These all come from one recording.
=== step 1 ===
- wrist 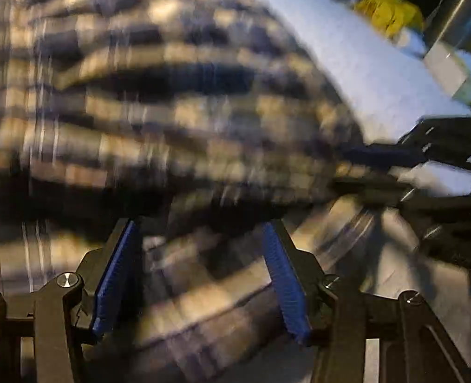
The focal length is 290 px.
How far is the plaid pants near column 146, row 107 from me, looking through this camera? 13.7 centimeters
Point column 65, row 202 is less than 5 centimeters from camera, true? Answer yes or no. no
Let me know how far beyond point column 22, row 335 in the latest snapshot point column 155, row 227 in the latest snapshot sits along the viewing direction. 6.4 centimeters
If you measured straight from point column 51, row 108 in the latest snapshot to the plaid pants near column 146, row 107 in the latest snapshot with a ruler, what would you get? 5.0 centimeters
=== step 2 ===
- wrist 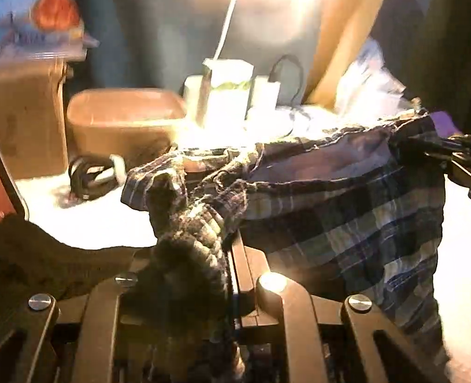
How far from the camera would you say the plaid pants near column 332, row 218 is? 14.5 centimeters
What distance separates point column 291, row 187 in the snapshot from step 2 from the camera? 13.5 centimeters
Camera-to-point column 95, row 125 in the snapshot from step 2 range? 30.4 centimeters
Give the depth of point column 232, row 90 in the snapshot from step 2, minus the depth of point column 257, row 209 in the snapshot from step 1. 25.4 centimeters
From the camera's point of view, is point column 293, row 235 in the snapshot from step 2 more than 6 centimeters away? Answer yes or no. yes
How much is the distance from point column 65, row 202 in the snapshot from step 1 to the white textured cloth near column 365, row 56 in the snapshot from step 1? 35.2 centimeters
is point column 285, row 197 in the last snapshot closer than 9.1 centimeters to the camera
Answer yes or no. no
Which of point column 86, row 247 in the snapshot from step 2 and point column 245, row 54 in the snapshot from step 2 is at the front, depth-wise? point column 86, row 247 in the snapshot from step 2
